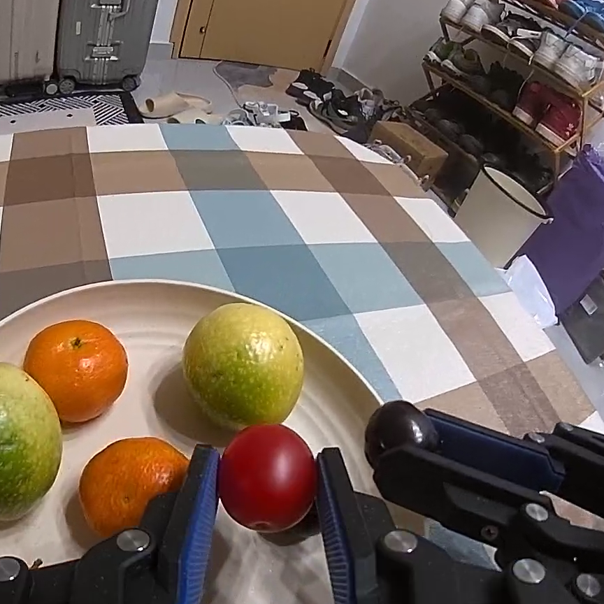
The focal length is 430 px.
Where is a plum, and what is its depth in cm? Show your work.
Location: (397, 431)
Edge pixels: (364, 439), (432, 420)
Size in pixels = sqrt((432 - 364)**2 + (439 - 420)**2) = 71 px
True size ~ 2.5 cm
Distance from the camera = focal length * true size / size in pixels = 430 * 2.5 / 71 = 15.1 cm
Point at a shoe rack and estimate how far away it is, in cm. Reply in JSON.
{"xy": [523, 63], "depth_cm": 120.6}
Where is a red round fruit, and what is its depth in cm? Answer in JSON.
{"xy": [268, 486], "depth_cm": 12.5}
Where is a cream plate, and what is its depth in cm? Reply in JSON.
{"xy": [138, 300], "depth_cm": 21.7}
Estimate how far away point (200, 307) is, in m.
0.225
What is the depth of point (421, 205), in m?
0.442
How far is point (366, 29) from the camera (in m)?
2.330
